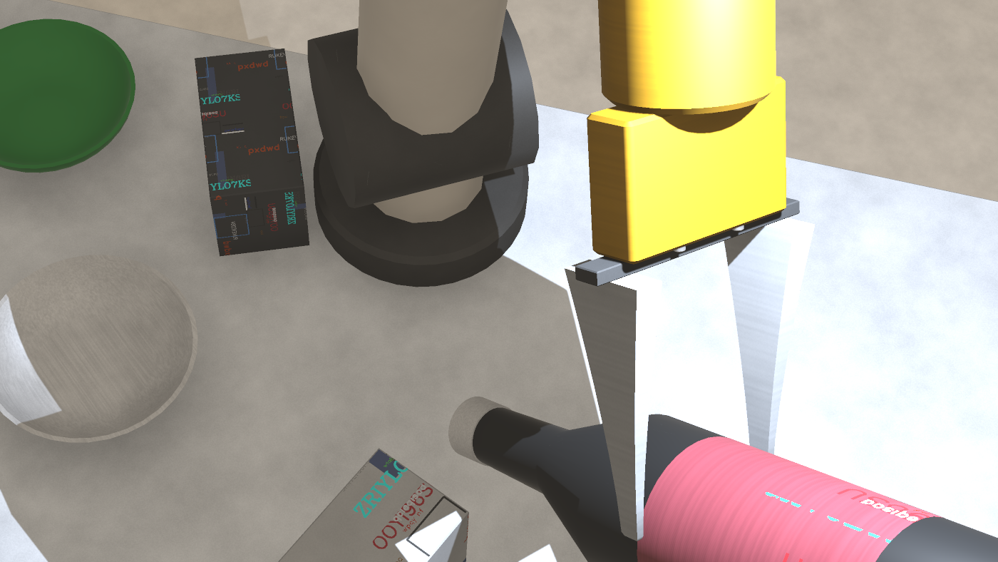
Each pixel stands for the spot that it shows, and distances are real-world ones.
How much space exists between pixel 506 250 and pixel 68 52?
34.2 centimetres

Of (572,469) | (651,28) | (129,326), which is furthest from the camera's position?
(129,326)

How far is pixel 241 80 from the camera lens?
47.21 inches

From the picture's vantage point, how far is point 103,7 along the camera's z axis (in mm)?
2353

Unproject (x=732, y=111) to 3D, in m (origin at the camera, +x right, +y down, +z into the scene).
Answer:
(0.092, -0.066, 0.714)

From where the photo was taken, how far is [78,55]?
50.15 inches

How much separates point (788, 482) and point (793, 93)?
1.654 m

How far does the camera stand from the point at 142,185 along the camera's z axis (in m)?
1.237

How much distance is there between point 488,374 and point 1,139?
377 millimetres

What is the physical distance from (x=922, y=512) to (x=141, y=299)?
626 mm

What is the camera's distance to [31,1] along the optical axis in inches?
51.84

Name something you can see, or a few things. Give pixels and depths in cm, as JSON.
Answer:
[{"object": "bowl", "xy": [60, 94], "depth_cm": 126.9}]

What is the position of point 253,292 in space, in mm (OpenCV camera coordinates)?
(-161, 8, 1196)

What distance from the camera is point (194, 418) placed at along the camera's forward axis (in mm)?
1146

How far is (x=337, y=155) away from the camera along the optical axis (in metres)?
1.142

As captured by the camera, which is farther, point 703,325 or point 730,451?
point 703,325

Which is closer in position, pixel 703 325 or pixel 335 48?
pixel 335 48

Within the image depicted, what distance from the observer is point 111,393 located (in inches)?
45.20
